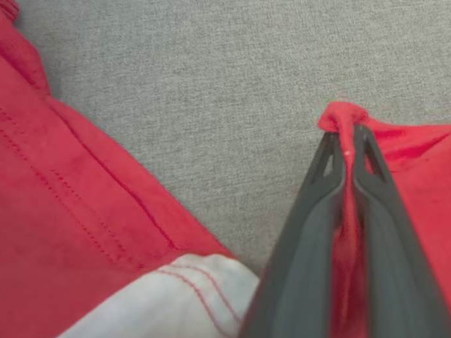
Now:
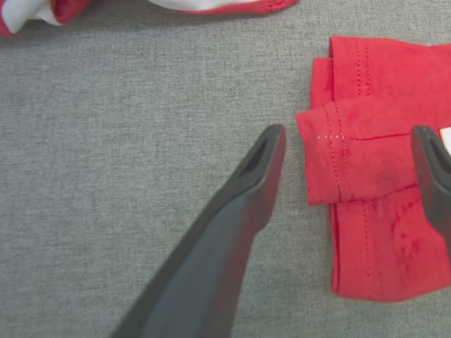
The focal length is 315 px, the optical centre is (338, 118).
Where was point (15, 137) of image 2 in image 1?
out of view
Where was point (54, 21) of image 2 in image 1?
out of view
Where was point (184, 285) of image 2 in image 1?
on the gripper
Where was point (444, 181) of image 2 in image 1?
on the gripper
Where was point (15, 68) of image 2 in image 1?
out of view
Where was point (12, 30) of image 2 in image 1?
out of view
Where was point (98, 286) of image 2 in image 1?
out of view
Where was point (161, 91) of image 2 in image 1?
out of view
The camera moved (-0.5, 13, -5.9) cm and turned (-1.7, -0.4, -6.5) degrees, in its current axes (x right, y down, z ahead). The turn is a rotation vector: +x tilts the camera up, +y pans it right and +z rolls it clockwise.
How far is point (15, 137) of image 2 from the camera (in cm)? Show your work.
Match in image 1: out of view, so can't triangulate
Estimated depth ≈ 13.9 cm
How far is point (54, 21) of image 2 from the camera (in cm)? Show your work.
Match in image 1: out of view, so can't triangulate
Estimated depth ≈ 14.2 cm
